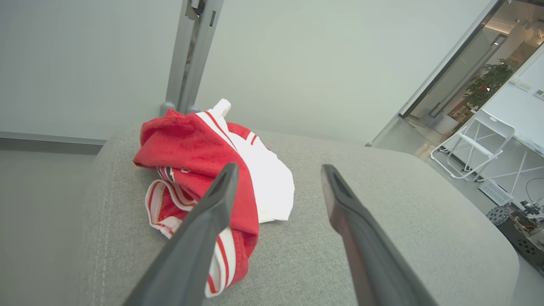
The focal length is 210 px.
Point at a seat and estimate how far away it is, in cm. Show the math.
Position in the image: (482, 118)
Edges: (459, 130), (490, 161)
Span in pixels = √((490 − 459)² + (161 − 130)²) = 44 px
True span ≈ 42.5 cm
Distance = focal length × true span ÷ span in pixels = 210 × 42.5 ÷ 44 = 202.8 cm
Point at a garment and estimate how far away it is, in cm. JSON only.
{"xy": [191, 143], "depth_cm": 20.3}
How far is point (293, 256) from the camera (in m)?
0.209
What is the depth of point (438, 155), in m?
2.460
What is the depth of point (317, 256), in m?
0.217
